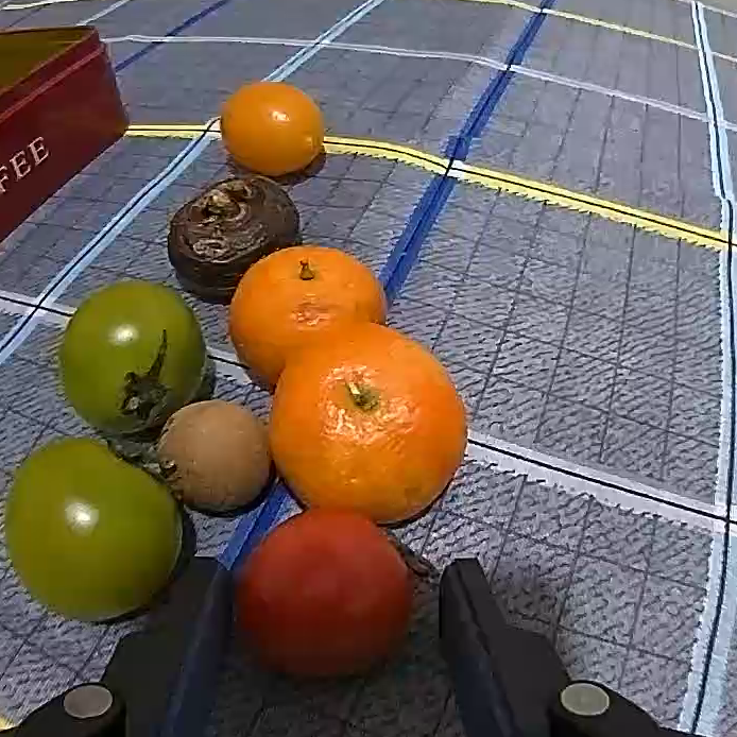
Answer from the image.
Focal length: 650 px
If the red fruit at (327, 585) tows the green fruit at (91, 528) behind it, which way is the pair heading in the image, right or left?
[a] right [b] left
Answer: a
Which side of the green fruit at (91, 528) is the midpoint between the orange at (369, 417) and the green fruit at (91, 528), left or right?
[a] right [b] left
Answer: a
